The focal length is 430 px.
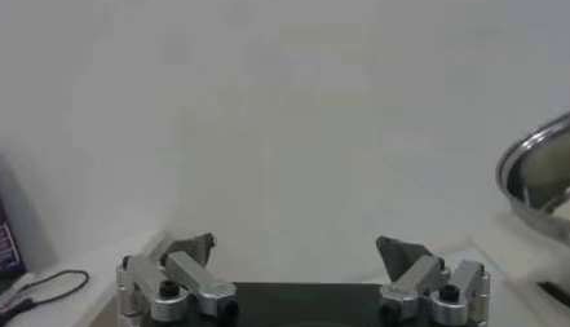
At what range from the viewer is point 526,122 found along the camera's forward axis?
24.81 inches

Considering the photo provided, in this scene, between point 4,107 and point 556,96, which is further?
point 4,107

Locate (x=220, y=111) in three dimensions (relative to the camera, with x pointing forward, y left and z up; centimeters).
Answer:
(68.5, 10.5, 8.4)

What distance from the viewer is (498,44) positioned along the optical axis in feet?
1.98

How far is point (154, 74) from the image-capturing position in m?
0.68

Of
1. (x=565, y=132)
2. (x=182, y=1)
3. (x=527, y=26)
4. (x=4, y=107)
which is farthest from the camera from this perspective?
(x=4, y=107)

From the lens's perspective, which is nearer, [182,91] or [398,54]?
[398,54]

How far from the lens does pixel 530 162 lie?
0.43m

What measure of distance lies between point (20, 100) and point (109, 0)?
23.8 centimetres

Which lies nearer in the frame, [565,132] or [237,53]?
[565,132]

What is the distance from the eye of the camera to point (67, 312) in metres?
0.52

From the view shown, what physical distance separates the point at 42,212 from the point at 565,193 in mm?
796

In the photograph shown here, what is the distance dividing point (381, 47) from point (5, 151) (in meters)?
0.67

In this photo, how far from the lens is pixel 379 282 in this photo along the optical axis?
0.71 m

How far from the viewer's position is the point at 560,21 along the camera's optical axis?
0.58m

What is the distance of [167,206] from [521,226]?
559 mm

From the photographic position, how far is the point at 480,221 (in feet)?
2.23

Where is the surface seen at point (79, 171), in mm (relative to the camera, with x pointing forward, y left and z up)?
(738, 359, -13)

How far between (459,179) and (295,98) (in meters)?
0.28

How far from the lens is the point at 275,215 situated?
2.354 feet

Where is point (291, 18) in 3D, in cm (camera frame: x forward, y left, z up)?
(63.5, -0.9, 22.0)

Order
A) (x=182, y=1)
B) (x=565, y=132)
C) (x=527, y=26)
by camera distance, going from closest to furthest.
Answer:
(x=565, y=132) → (x=527, y=26) → (x=182, y=1)

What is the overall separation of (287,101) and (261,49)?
0.294ft
